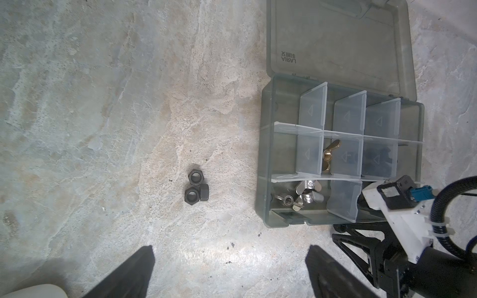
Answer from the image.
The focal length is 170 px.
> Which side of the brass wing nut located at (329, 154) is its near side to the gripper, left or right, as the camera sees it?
Left
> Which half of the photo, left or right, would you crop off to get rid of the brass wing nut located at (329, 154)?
Right
